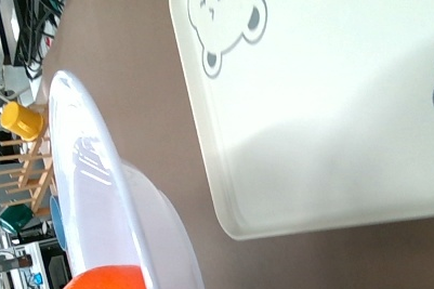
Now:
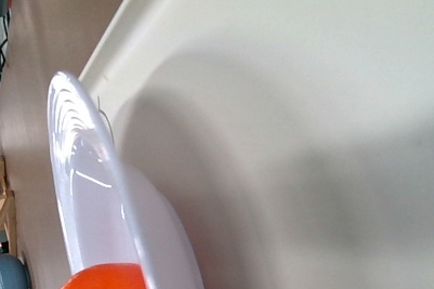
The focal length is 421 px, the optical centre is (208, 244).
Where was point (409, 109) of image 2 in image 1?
out of view
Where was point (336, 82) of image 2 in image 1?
out of view
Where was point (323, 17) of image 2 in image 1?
out of view
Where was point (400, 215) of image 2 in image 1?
out of view
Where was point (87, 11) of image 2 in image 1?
out of view
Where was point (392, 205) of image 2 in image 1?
out of view
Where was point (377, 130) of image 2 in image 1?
out of view
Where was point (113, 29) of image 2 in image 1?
out of view
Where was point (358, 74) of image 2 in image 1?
out of view
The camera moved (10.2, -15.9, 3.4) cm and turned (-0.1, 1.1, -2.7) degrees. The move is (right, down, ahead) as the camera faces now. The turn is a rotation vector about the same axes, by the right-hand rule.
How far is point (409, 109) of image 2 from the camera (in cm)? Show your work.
In image 1: out of view, so can't triangulate
Estimated depth ≈ 9.8 cm
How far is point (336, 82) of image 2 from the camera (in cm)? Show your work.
In image 1: out of view, so can't triangulate
Estimated depth ≈ 11.4 cm
